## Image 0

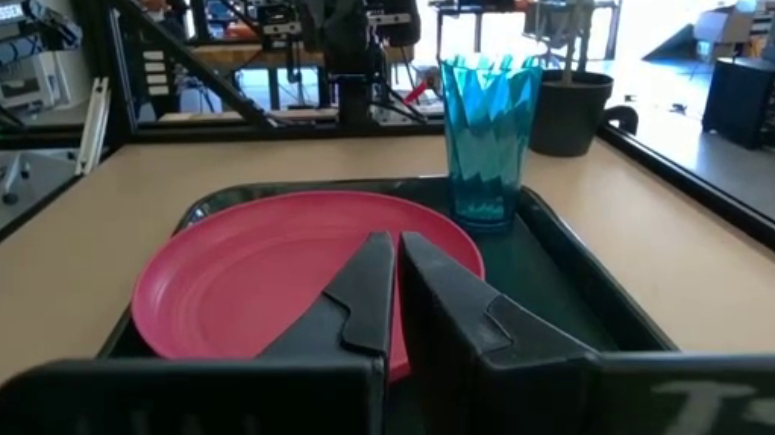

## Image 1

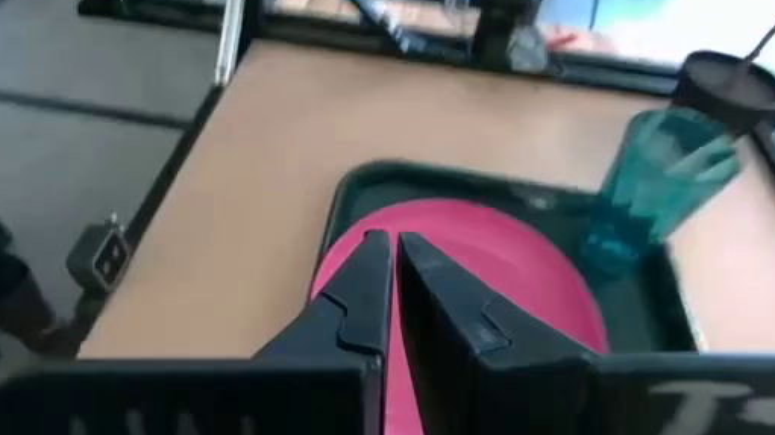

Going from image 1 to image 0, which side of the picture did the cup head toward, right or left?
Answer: left
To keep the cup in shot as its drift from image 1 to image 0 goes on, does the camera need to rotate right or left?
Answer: left
